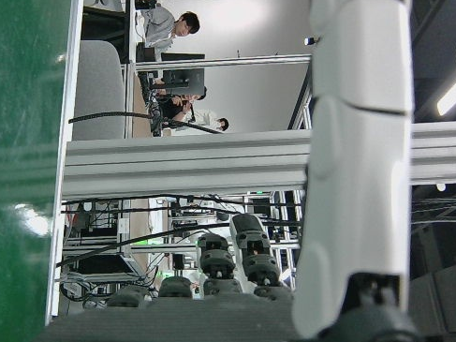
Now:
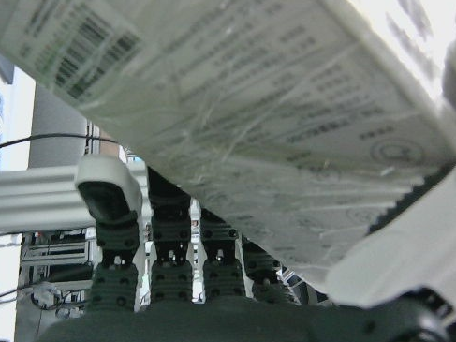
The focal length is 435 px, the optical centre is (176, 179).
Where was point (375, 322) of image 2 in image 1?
on the gripper
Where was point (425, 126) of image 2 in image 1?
out of view
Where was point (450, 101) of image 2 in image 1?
out of view
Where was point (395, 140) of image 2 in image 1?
out of view
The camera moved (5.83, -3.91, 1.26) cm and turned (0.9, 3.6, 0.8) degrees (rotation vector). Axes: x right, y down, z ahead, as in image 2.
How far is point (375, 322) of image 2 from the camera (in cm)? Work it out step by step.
Same point in image 1: it moves with the camera, so can't triangulate
Estimated depth ≈ 6.6 cm
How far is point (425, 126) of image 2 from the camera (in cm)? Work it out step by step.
Same point in image 1: out of view, so can't triangulate
Estimated depth ≈ 8.4 cm
